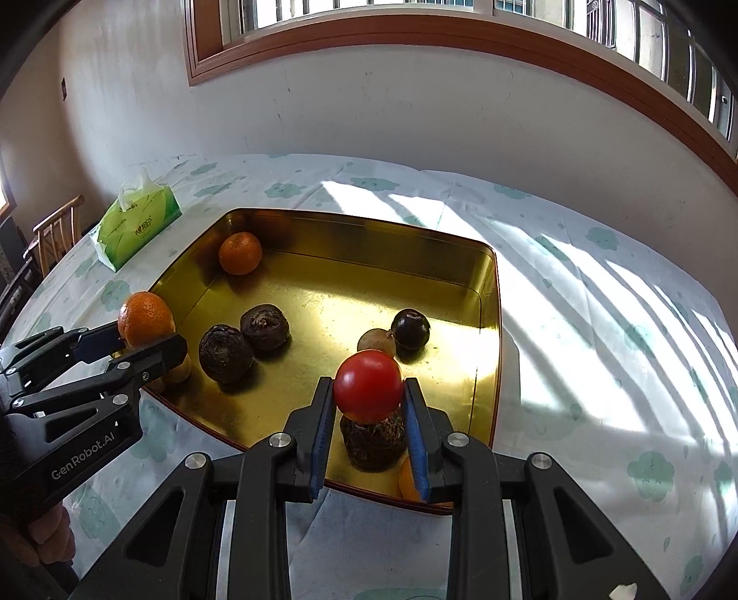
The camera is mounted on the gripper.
With the camera as the reference point, is the dark wrinkled fruit at [226, 355] closer or farther than the red tomato at [367, 386]?
1. farther
2. closer

1

In the robot's view, is the dark plum-like fruit at [411, 327] narrower than 0.037 m?
1. No
2. Yes

2

Which way must the dark wrinkled fruit at [226, 355] move to reach the dark plum-like fruit at [411, 327], left or right?
1. left
2. right

2

